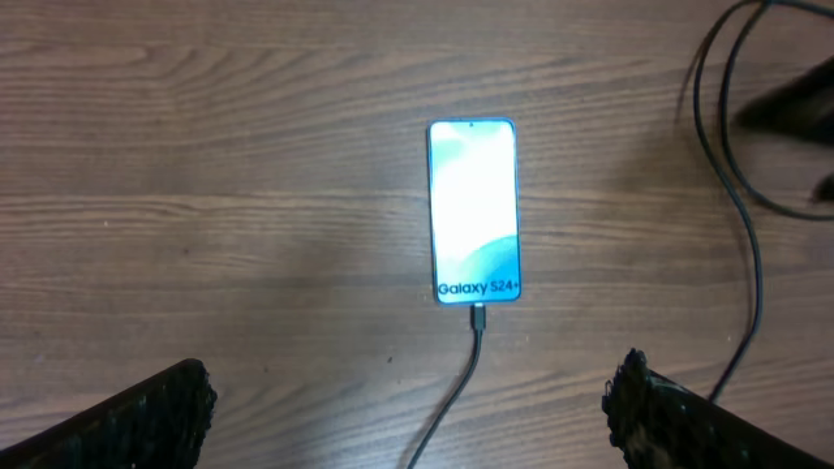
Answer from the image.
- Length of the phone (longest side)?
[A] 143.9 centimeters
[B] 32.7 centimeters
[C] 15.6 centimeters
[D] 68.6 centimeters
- C
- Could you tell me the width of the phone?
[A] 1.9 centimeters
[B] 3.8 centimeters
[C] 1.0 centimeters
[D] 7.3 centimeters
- D
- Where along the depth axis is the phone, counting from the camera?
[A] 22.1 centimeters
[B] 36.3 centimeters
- B
